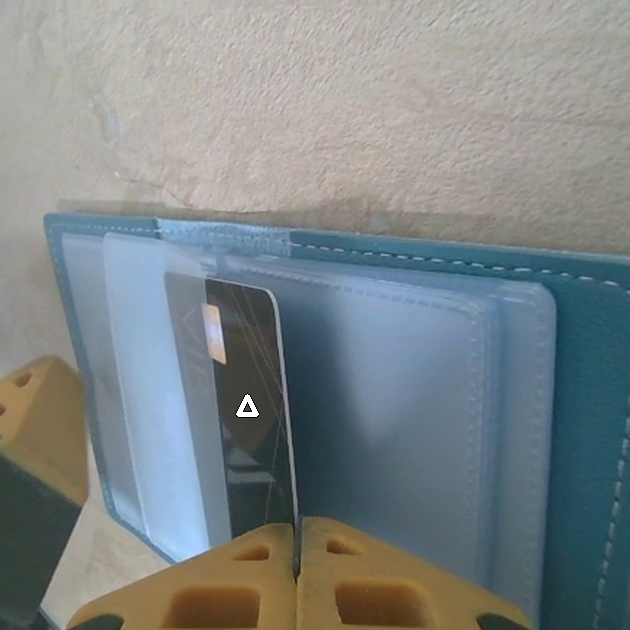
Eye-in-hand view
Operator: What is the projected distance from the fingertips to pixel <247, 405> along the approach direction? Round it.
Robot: 3cm
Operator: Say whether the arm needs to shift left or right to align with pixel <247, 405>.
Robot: left
